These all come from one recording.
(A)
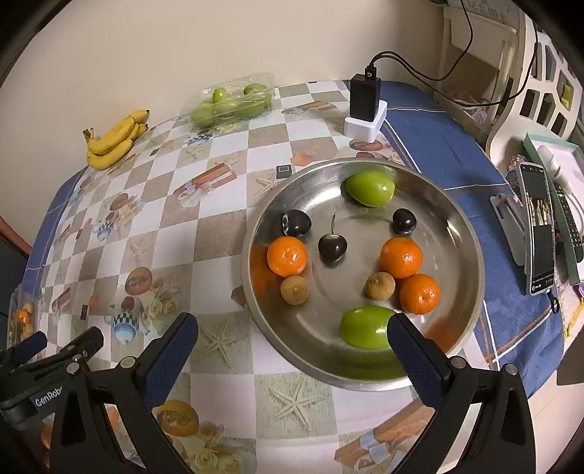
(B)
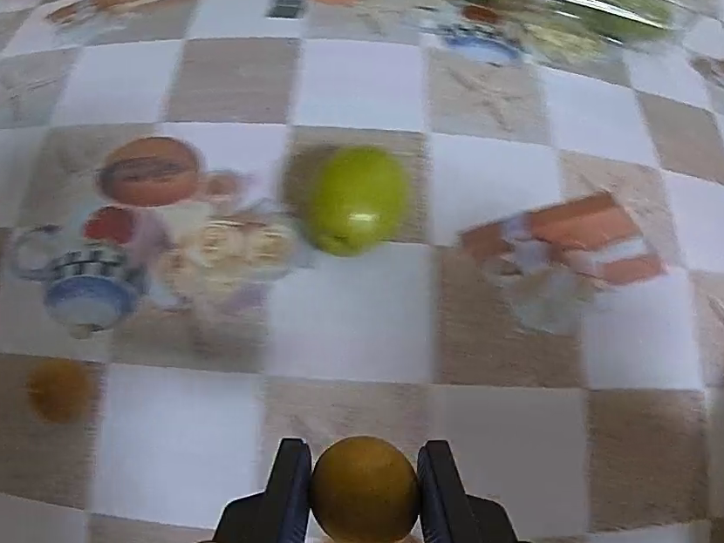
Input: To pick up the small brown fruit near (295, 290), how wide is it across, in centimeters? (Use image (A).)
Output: 2.4 centimetres
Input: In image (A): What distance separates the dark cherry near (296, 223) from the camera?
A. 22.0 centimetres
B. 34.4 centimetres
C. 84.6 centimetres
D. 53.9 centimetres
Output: A. 22.0 centimetres
